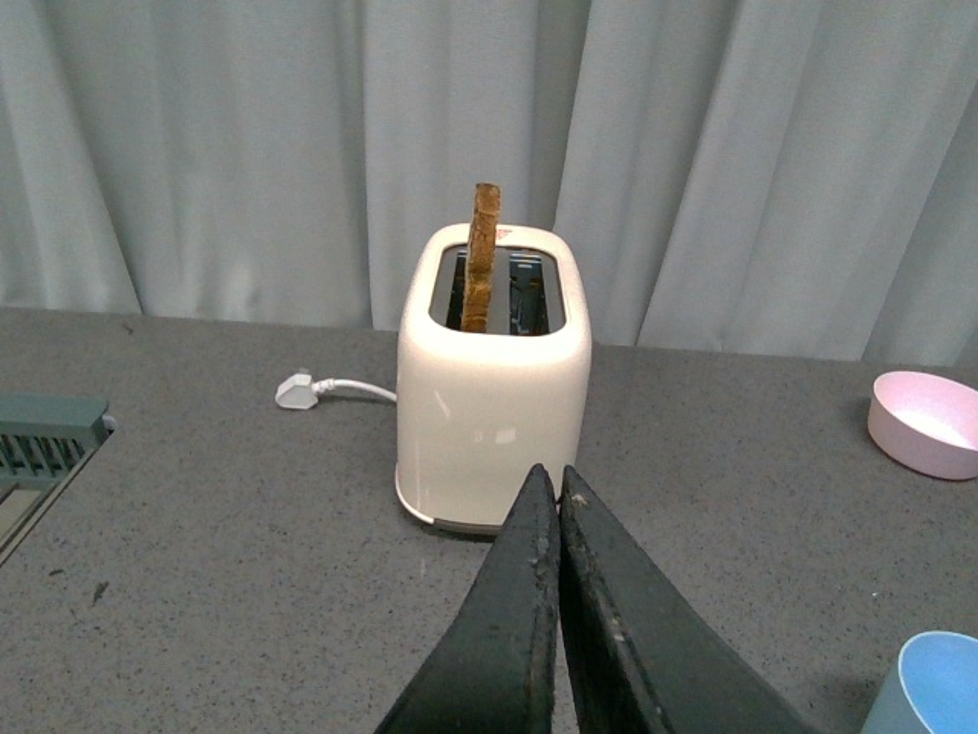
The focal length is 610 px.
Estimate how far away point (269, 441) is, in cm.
52.4
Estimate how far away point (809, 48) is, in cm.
51.9
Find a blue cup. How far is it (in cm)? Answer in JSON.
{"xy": [928, 695], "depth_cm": 32.3}
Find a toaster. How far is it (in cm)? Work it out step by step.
Position in the image: (491, 404)
Edge pixels: (398, 375), (587, 382)
Span in pixels = √((587 - 398)² + (382 - 375)²) = 189 px
Actual span ≈ 12.0 cm
Depth = focal length · actual span / span in pixels = 610 · 12.0 / 189 = 38.7 cm
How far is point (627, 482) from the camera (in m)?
0.51
